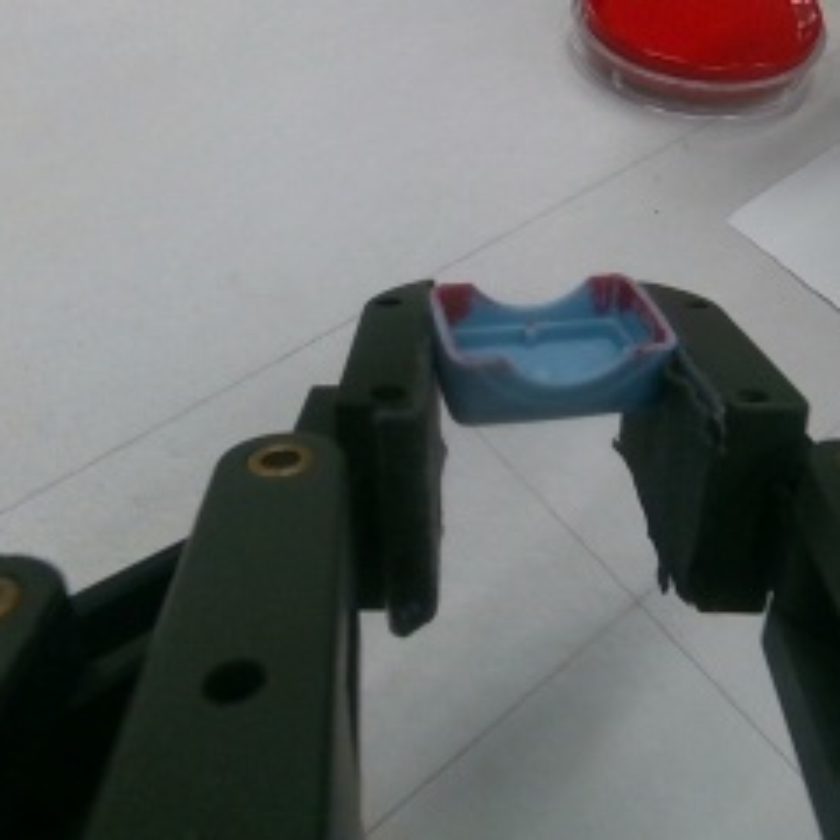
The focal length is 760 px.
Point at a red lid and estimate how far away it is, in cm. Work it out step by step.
Position in the image: (691, 40)
Opposite edges: (603, 42), (817, 42)
Size in the image = 817 - 603 = 214 px
Real size ≈ 6.6 cm
Depth = focal length * real size / size in the image = 760 * 6.6 / 214 = 23.4 cm
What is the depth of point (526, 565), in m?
0.147
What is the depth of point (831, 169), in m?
0.217
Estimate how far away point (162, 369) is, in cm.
16.9
